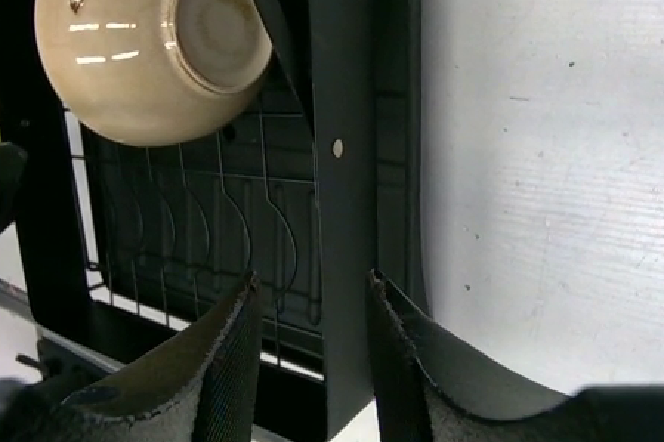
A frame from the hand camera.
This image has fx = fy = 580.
In this image, the dish rack at (300, 195) sits on the gripper's left.
The forward offset of the dish rack at (300, 195) from the gripper's fingertips along the tool axis is fifteen centimetres.
